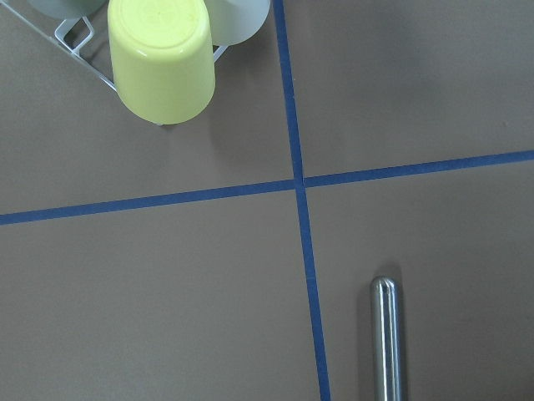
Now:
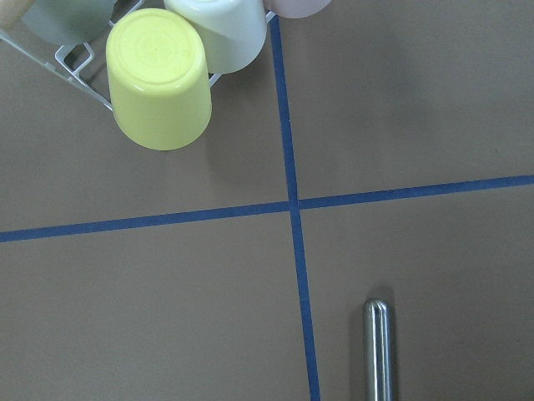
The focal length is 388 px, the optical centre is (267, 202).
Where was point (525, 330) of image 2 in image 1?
out of view
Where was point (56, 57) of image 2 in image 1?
[56, 35]
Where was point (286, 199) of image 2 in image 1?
[291, 177]
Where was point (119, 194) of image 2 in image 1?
[122, 174]
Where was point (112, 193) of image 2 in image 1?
[114, 173]
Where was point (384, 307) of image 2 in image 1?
[392, 284]
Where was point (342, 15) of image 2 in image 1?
out of view
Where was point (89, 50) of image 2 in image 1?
[89, 27]
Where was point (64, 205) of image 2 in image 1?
[67, 186]
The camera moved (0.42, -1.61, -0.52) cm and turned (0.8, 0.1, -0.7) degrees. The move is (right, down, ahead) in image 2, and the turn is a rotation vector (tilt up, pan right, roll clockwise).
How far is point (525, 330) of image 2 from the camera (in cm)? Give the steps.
In image 1: out of view, so can't triangulate
Depth by eye ≈ 38.0 cm
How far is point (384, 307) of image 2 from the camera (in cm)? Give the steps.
In image 1: (392, 284)
Lens distortion: small
Without the rotation = (392, 284) rotated by (-0.8, -0.1, 0.7) degrees = (391, 291)
Disparity in y = 291 - 307 = -16 px
Pixels from centre = 291 - 202 = 89 px
Depth = (focal length * move down - pixels from centre * move ahead) / disparity = (388 * (-1.61) - 89 * (-0.52)) / (-16) = (-624.68 - (-46.28)) / (-16) = -578.4 / (-16) = 36.1 cm
